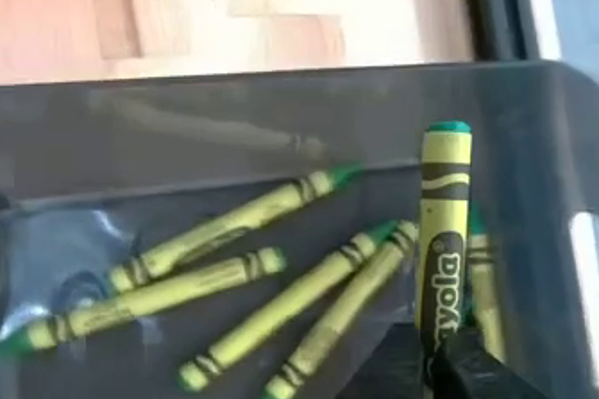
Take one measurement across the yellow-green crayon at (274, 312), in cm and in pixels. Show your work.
Real size ≈ 9.4 cm
Endpoints: (182, 385), (391, 222)
Apparent size = √((391 − 182)² + (385 − 222)²) = 265 px
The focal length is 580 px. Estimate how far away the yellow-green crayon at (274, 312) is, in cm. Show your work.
Distance = focal length × real size / apparent size = 580 × 9.4 / 265 = 20.6 cm
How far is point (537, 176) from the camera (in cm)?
23.3
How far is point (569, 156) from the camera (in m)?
0.24
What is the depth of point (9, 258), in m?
0.18
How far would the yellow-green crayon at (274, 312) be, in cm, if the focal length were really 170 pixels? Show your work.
Distance = focal length × real size / apparent size = 170 × 9.4 / 265 = 6.0 cm
